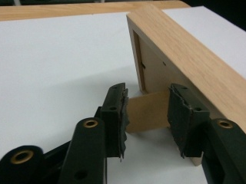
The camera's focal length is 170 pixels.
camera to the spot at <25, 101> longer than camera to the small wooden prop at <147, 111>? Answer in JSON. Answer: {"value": true}
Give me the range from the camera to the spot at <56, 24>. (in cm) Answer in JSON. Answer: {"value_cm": 31}
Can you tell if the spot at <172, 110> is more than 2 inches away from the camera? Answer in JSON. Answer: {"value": true}
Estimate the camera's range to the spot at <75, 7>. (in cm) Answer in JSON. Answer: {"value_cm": 41}
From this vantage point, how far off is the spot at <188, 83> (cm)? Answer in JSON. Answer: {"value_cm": 9}
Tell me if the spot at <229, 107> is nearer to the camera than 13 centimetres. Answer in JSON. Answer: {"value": true}
